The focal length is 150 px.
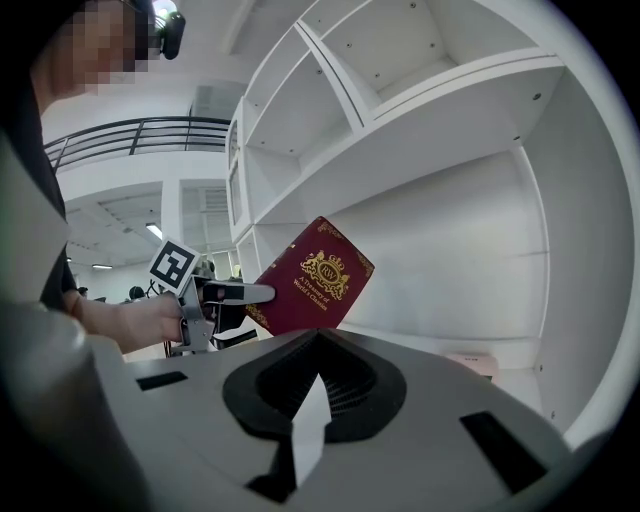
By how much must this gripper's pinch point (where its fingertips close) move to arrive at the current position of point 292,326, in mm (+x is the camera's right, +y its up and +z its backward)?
(-39, -69, -128)

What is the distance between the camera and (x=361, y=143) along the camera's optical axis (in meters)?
0.175

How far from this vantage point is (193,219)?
2.563m

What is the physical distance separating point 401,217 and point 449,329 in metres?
0.348

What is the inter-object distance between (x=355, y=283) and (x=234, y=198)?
2.107ft

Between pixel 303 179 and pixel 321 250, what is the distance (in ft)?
0.436

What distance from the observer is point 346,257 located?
28.0cm

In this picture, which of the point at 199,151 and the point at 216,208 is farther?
the point at 216,208

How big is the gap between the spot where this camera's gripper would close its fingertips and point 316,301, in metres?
0.149

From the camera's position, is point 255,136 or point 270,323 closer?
point 270,323

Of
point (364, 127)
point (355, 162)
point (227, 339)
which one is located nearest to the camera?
point (364, 127)

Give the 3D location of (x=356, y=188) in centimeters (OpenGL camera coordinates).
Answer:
(8.7, 15.4, -33.9)

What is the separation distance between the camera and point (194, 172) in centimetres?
145.9

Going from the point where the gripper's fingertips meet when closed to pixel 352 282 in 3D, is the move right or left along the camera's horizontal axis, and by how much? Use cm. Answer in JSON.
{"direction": "right", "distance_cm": 6.7}

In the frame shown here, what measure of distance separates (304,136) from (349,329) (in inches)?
30.48

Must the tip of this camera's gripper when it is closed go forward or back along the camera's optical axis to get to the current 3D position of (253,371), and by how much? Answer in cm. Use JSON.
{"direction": "back", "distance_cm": 5.3}

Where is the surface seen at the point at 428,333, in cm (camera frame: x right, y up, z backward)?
(32.0, -23.8, -36.0)

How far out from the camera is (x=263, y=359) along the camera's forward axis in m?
0.064

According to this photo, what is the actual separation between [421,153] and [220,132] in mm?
3157

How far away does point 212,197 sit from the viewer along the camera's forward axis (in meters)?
2.335

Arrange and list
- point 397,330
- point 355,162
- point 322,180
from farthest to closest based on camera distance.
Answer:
point 397,330 → point 322,180 → point 355,162

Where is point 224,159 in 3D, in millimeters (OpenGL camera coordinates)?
(-1354, 1327, -1728)

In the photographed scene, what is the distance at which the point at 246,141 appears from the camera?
0.454 metres

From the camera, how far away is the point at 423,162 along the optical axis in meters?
0.236

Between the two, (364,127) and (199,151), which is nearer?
(364,127)

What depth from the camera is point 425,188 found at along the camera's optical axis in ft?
1.102

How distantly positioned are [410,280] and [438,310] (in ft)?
0.384
